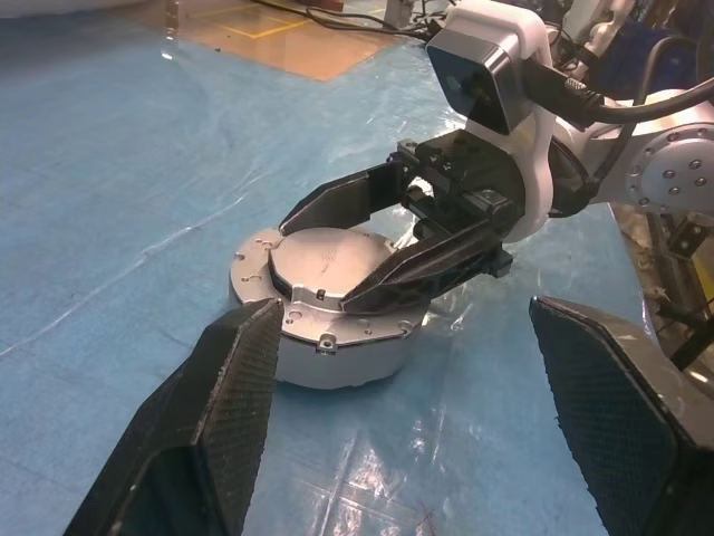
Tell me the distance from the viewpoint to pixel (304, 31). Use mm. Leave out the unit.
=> 737
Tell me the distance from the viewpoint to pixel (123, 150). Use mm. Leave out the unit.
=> 333
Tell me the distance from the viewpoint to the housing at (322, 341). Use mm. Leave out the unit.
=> 171
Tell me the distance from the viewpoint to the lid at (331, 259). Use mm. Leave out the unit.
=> 200
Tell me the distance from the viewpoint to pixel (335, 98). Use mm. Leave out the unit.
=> 503
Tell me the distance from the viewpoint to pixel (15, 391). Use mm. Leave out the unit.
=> 171
